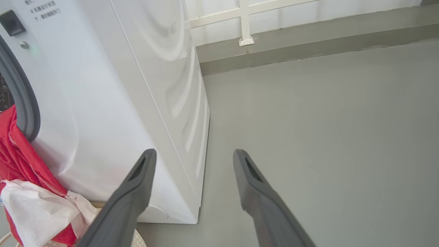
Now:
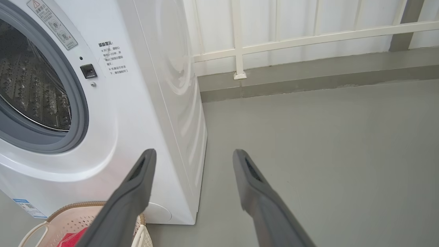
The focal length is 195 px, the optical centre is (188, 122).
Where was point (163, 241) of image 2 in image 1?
[159, 242]
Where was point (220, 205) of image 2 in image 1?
[226, 197]
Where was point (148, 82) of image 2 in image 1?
[103, 33]
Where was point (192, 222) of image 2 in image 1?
[194, 221]
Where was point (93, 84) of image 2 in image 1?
[24, 45]
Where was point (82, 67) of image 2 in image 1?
[0, 17]
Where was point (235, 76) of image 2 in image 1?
[241, 43]
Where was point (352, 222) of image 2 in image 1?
[395, 216]
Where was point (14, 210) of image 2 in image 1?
[0, 206]
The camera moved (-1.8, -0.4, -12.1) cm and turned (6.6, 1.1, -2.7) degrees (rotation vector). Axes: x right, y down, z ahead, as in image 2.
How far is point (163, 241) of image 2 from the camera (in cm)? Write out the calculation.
Match in image 1: (159, 242)
Lens distortion: small
Corrected for the turn = (159, 242) rotated by (-6.6, -1.1, 2.7) degrees = (146, 274)
Disparity in y = 274 − 241 = 33 px
Pixels from centre = 274 − 122 = 152 px
Depth = (focal length × move down − pixels from centre × move ahead) ÷ disparity = (195 × (-0.4) − 152 × (-12.1)) ÷ 33 = (-78 − (-1839.2)) ÷ 33 = 1761.2 ÷ 33 = 53.4 cm
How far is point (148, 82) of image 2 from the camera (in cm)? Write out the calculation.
Match in image 1: (103, 33)
Lens distortion: small
Corrected for the turn = (103, 33) rotated by (-6.6, -1.1, 2.7) degrees = (106, 55)
Disparity in x = 106 − 148 = -42 px
Pixels from centre = 106 − 188 = -82 px
Depth = (focal length × move right − pixels from centre × move ahead) ÷ disparity = (195 × (-1.8) − (-82) × (-12.1)) ÷ (-42) = (-351 − 992.2) ÷ (-42) = -1343.2 ÷ (-42) = 32.0 cm
